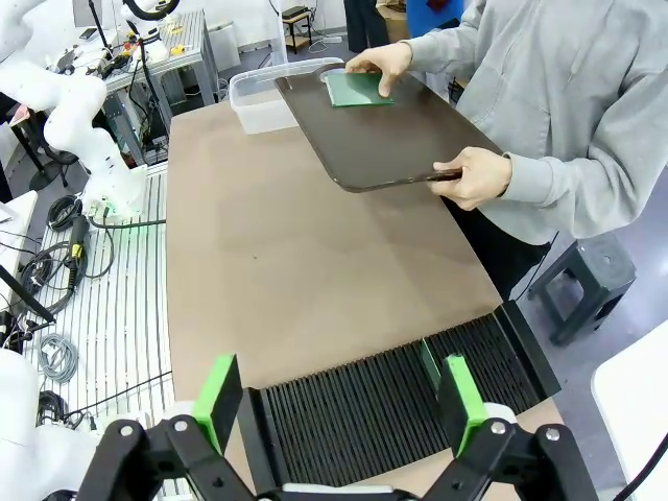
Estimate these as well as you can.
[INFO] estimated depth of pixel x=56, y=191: 2242 millimetres
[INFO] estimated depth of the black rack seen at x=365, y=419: 515 millimetres
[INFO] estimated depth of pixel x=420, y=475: 465 millimetres
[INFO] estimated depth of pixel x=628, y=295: 1533 millimetres
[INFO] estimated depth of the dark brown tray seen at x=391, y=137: 576 millimetres
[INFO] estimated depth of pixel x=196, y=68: 1722 millimetres
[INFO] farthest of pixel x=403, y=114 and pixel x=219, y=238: pixel x=219, y=238
